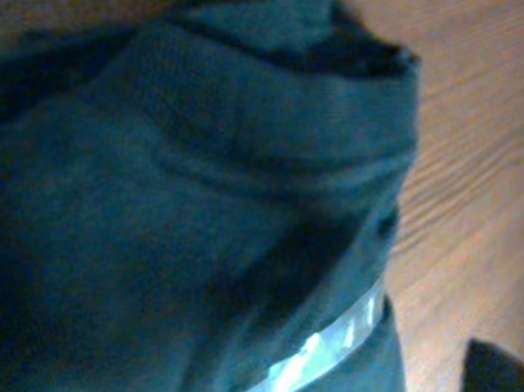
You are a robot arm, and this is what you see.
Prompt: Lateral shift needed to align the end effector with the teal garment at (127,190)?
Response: 1.9cm left

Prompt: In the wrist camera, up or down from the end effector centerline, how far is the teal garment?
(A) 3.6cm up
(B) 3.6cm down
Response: A

